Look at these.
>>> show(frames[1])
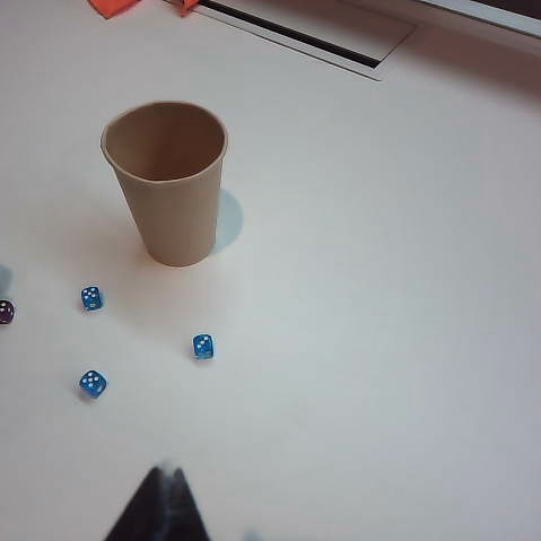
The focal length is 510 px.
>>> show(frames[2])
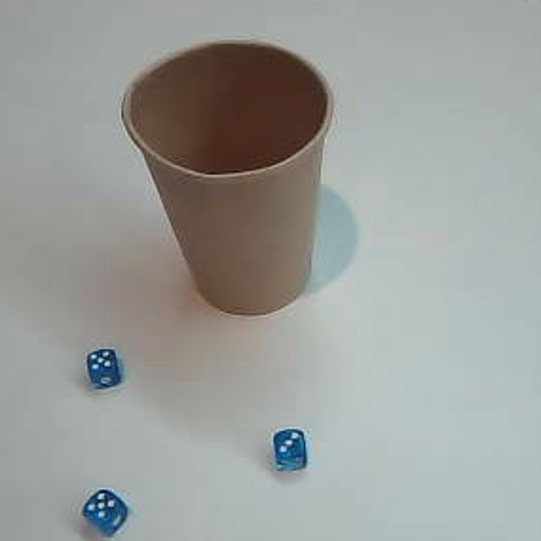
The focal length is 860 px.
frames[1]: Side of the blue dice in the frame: left.
